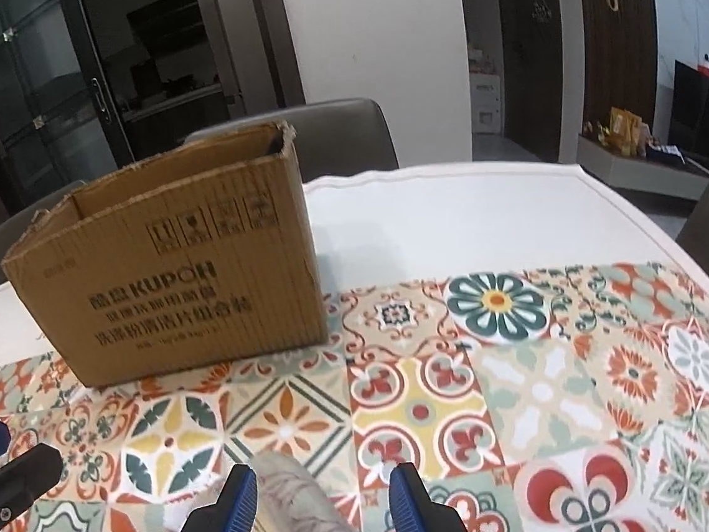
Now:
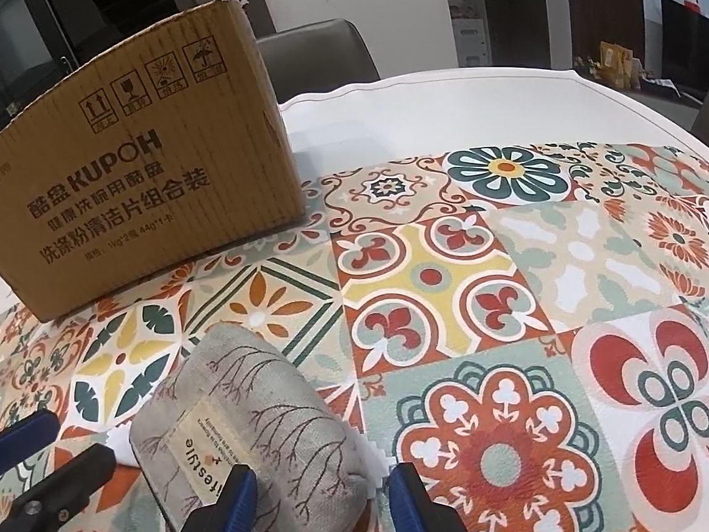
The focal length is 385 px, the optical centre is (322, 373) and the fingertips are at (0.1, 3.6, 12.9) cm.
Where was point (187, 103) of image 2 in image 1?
[242, 245]
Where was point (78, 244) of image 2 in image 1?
[132, 336]
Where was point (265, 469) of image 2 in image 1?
out of view
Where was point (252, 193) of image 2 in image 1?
[286, 319]
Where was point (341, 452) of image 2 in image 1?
out of view
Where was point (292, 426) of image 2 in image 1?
out of view
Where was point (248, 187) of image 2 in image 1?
[284, 315]
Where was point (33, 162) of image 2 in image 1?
[99, 265]
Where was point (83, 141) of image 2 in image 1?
[146, 258]
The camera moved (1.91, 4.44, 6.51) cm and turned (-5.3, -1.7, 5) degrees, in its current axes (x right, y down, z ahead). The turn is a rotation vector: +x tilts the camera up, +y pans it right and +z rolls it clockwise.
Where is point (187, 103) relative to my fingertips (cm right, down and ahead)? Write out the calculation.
Same point in image 1: (242, 245)
Lens distortion: too large to triangulate
Depth ~ 15.4 cm
Right of the camera ~ -7.0 cm
Down from the camera ~ -14.0 cm
From the fingertips = (right, down, depth) - fingertips = (-7.0, -14.0, 15.4) - (0.1, 3.6, 12.9) = (-7.1, -17.6, 2.5) cm
Would closing now pinch that exact spot? no
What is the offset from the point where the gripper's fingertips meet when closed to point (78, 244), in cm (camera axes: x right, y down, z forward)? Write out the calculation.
Same point in image 1: (132, 336)
Lens distortion: too large to triangulate
Depth ~ 20.7 cm
Right of the camera ~ -16.1 cm
Down from the camera ~ -8.5 cm
From the fingertips = (right, down, depth) - fingertips = (-16.1, -8.5, 20.7) - (0.1, 3.6, 12.9) = (-16.2, -12.1, 7.8) cm
Would closing now pinch that exact spot? no
